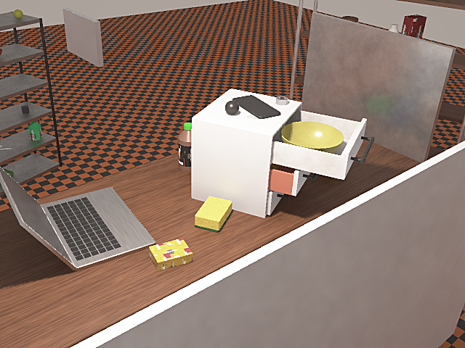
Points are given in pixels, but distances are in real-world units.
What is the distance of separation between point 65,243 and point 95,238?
7.3cm

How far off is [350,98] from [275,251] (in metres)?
1.207

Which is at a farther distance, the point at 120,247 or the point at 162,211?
the point at 162,211

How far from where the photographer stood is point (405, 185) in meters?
1.091

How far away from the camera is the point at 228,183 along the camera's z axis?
143.1 cm

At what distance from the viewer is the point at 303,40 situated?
5.466 meters

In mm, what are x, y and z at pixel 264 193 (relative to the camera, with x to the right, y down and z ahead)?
(88, 53, 1397)

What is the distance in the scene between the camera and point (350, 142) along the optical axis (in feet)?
4.320

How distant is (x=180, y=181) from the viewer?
159.0 cm

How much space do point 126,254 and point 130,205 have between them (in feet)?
0.745

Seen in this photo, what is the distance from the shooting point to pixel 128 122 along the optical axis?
3.427m

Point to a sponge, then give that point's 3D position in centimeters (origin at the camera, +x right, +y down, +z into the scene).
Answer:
(213, 214), at (-5.2, 10.8, 137.2)

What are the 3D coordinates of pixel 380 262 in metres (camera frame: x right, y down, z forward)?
(0.337, 0.201, 1.166)

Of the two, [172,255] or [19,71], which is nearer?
[172,255]

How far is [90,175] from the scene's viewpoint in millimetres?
2789

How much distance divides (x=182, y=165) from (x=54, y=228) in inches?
18.45

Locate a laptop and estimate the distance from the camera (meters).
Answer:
[79,225], 1.347 meters

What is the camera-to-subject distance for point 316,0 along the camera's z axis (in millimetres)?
2693

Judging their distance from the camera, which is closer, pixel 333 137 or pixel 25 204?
pixel 25 204
